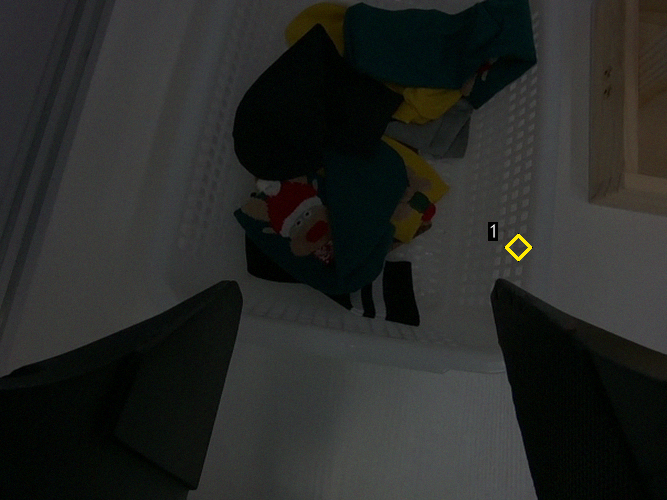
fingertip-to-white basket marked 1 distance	7.9 inches
